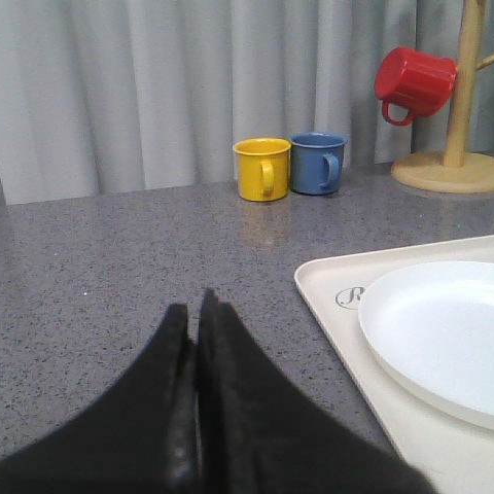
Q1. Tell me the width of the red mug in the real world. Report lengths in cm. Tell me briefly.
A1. Maybe 9.4 centimetres.

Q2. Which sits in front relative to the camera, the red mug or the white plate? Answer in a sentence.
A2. It's the white plate.

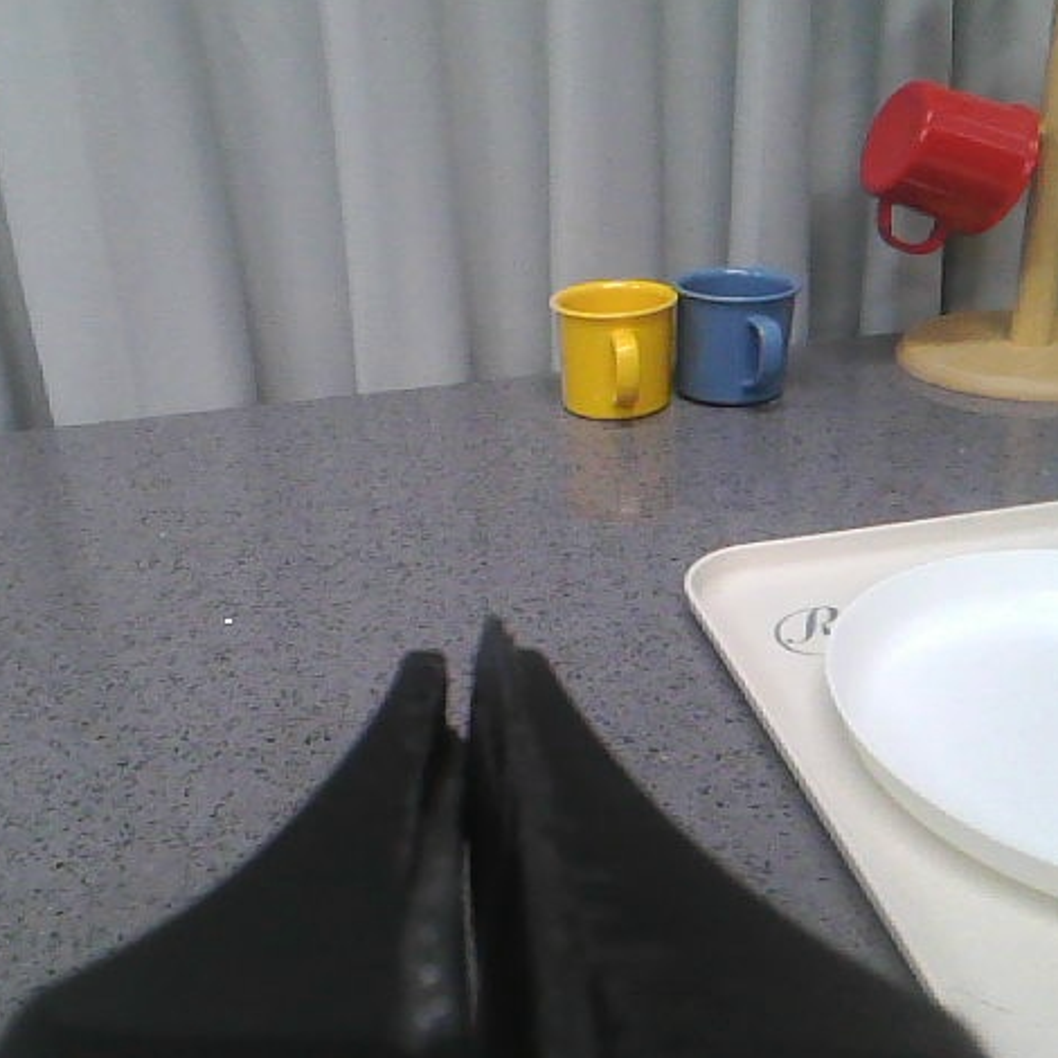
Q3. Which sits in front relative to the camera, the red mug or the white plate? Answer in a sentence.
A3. It's the white plate.

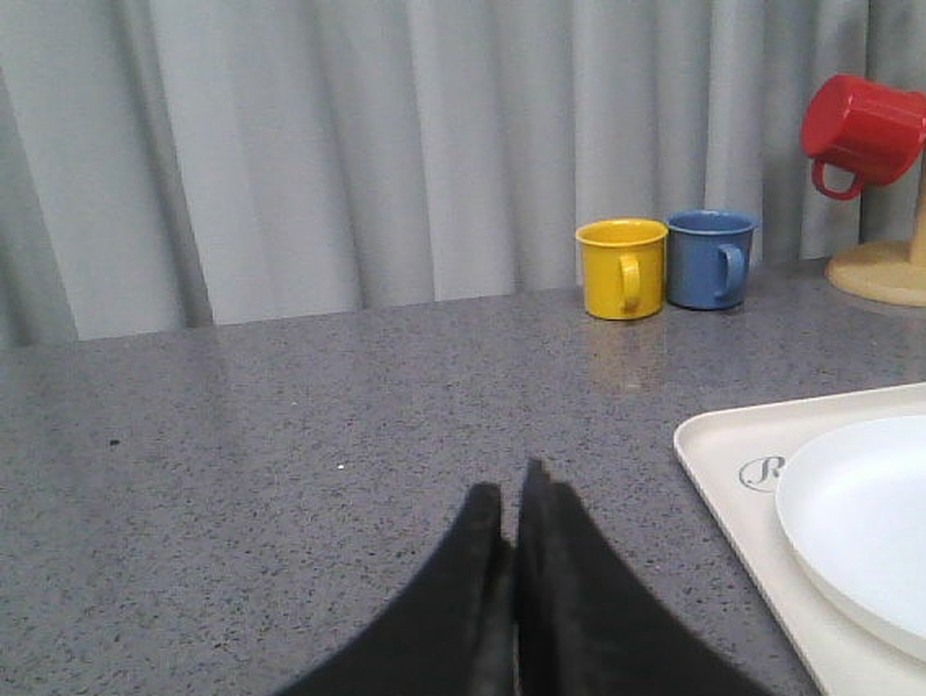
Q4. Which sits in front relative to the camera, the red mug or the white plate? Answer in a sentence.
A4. It's the white plate.

